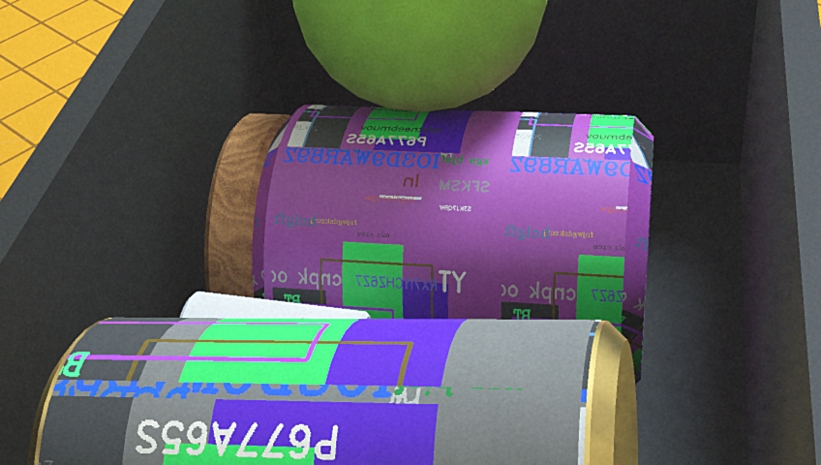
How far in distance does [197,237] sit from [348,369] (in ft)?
0.585

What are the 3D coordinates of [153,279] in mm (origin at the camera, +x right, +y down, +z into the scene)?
(-78, 14, 388)

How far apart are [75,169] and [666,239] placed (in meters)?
0.222

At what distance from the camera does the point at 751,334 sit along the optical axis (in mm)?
393

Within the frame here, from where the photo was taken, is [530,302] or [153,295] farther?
[153,295]

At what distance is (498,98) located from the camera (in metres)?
0.490

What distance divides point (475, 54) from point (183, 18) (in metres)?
0.102

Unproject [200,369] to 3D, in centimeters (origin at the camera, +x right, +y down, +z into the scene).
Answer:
(-4.3, 2.8, 26.4)

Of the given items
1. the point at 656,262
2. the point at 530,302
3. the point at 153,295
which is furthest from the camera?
the point at 656,262

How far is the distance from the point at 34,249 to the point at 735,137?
0.910ft

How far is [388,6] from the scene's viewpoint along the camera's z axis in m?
0.345

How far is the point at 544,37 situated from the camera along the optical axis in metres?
0.469

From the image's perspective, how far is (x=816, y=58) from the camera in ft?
1.093

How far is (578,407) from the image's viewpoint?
0.787ft

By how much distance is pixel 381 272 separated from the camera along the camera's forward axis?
0.361 m

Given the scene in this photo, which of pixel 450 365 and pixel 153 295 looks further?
pixel 153 295

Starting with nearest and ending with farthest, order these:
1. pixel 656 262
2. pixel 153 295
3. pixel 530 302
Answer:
pixel 530 302 → pixel 153 295 → pixel 656 262

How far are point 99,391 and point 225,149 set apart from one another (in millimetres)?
132

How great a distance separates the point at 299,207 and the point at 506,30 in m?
0.077

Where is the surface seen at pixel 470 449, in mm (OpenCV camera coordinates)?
(11, 41, 241)

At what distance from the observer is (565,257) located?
35.1 centimetres

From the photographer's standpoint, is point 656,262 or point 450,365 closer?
point 450,365

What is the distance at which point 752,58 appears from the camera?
1.485ft
